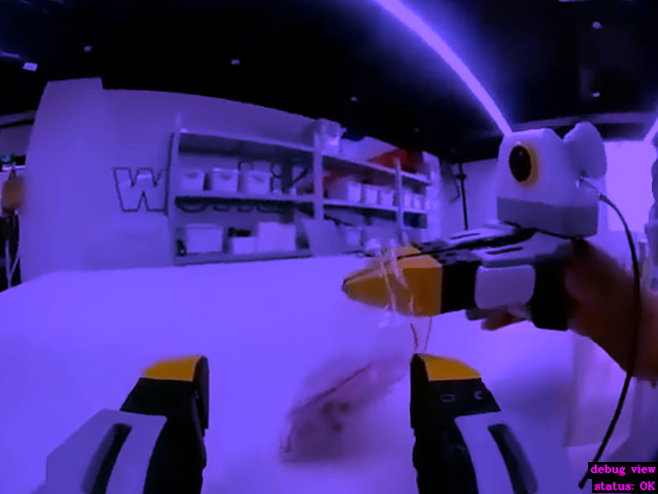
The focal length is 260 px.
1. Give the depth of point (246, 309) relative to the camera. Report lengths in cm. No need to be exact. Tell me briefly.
Approximately 40 cm.
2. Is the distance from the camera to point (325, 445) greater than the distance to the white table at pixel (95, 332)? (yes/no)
No
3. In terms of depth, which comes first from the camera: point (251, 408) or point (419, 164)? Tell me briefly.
Point (251, 408) is closer to the camera.
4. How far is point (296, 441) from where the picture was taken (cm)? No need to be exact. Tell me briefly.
It's 12 cm away.
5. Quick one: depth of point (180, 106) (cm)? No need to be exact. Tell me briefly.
Looks like 228 cm.
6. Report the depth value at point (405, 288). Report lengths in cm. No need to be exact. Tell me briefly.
Somewhere near 11 cm.
